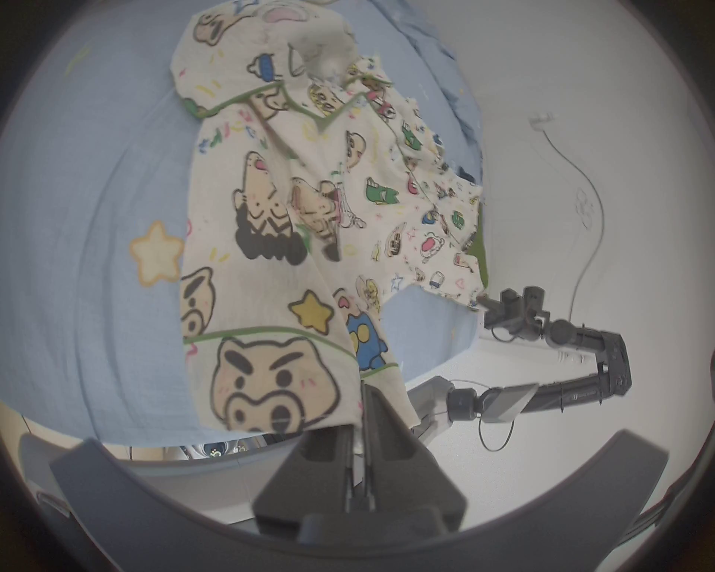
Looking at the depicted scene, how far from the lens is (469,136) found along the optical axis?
2.111 feet

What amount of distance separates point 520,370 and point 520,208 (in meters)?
0.778

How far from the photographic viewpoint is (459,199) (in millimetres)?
439

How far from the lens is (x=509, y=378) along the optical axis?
1.974 feet

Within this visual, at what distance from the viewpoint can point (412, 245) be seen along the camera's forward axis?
0.272m

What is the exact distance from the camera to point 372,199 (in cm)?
20.6

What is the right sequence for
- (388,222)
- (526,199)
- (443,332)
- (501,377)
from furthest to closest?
(526,199), (501,377), (443,332), (388,222)

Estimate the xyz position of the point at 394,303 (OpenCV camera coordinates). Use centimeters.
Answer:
(5.2, 2.4, 26.6)

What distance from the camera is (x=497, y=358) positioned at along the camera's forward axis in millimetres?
718

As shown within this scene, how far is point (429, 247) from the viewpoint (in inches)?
11.78

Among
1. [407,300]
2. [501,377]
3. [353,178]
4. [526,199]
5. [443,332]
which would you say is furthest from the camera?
[526,199]

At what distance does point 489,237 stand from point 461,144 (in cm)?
50.0

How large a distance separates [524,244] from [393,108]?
954mm

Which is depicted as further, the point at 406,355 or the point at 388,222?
the point at 406,355

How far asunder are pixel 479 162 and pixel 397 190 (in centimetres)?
103.0

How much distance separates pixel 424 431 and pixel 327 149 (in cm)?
49.0

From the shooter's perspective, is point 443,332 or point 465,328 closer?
point 443,332

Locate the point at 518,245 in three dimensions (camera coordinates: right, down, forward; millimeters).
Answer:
(784, -198, 763)

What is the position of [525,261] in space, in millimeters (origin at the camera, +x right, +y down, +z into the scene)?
(796, -118, 730)

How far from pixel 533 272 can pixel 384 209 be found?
0.921 metres

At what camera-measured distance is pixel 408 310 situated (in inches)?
11.79

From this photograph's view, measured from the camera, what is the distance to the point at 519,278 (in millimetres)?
742
